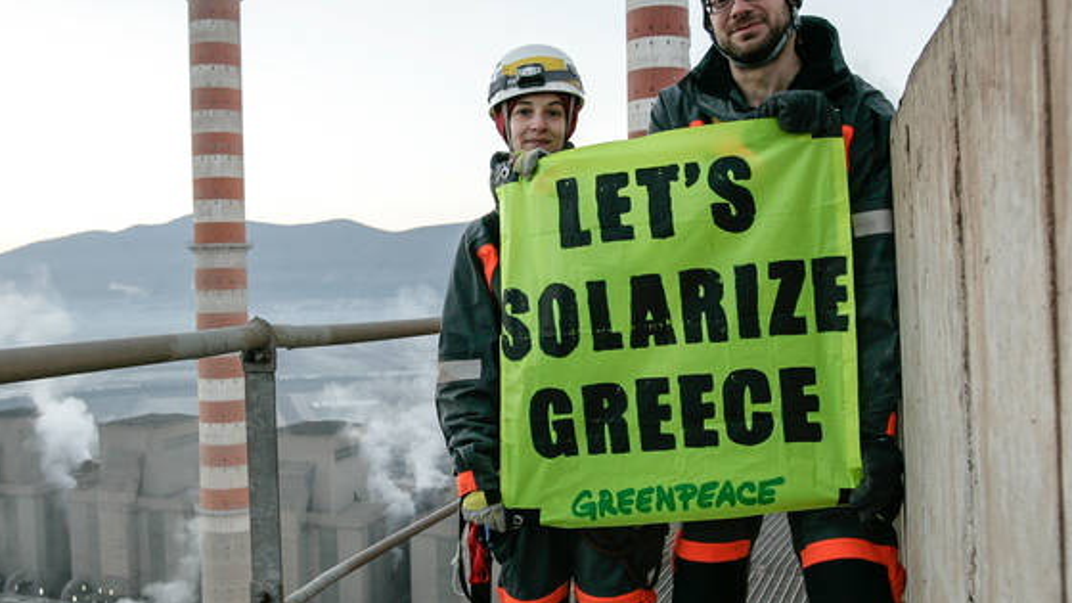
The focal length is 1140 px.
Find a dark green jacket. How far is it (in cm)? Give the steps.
Pixel: (866, 196)
Endpoints: (797, 22), (898, 425)
Apparent size = sqrt((898 - 797)^2 + (425 - 22)^2) = 415 px
Real size ≈ 75.9 cm
Depth = focal length * real size / apparent size = 1140 * 75.9 / 415 = 208.5 cm
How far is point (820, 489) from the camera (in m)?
2.068
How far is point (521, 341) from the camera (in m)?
2.245
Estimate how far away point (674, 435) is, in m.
2.165
